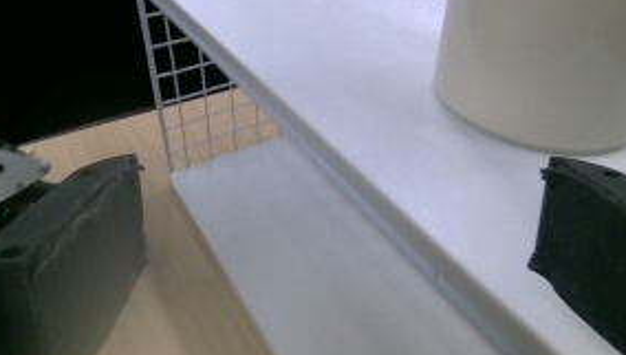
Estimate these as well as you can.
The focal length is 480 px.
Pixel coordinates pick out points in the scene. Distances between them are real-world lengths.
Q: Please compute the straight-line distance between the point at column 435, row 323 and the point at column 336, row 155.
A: 0.211 m.
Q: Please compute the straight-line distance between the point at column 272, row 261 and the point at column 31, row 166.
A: 0.177 m.
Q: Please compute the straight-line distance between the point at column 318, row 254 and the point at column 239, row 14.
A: 0.195 m.
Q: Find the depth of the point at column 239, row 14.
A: 0.257 m.
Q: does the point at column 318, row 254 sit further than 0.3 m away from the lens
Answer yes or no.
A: Yes.
